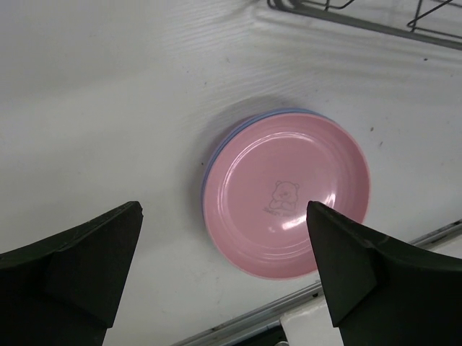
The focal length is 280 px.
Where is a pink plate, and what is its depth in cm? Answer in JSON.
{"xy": [292, 158], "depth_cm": 33.1}
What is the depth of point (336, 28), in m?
0.314
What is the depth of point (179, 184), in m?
0.327
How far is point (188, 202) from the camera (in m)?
0.337
